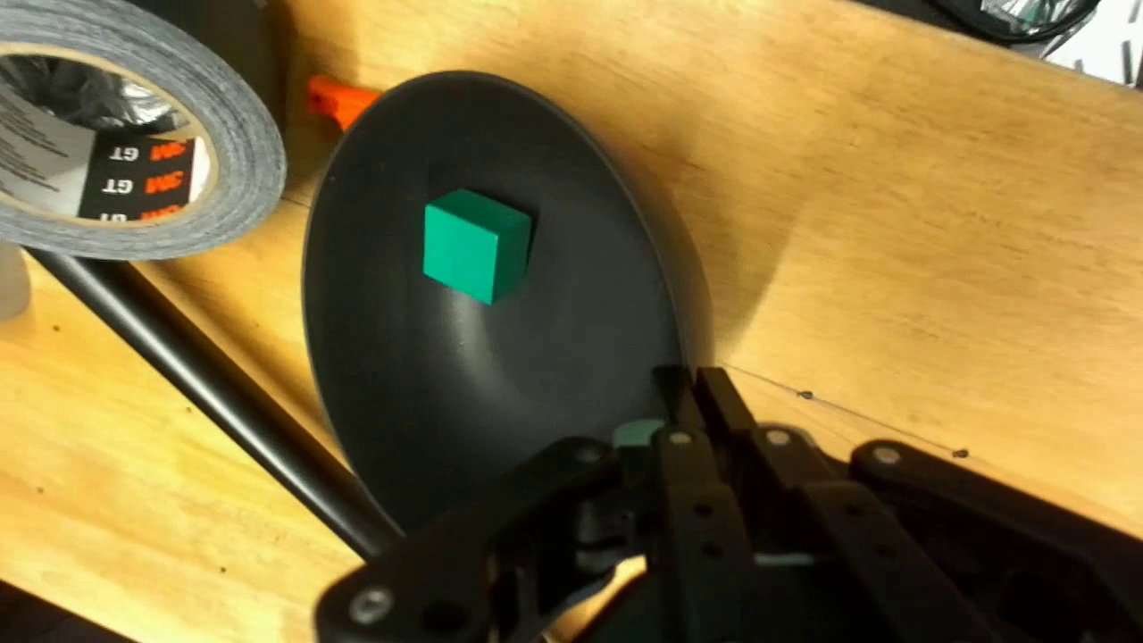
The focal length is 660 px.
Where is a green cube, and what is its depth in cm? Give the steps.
Position in the image: (464, 250)
Endpoints: (453, 289), (491, 199)
Apparent size = sqrt((491 - 453)**2 + (289 - 199)**2) = 98 px
True size ~ 3.6 cm
Distance = focal length * true size / apparent size = 660 * 3.6 / 98 = 24.2 cm
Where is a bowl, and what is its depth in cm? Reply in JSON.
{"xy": [572, 339], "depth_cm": 24.8}
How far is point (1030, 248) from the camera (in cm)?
24.2
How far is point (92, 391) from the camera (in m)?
0.420
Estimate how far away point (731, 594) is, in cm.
7.8
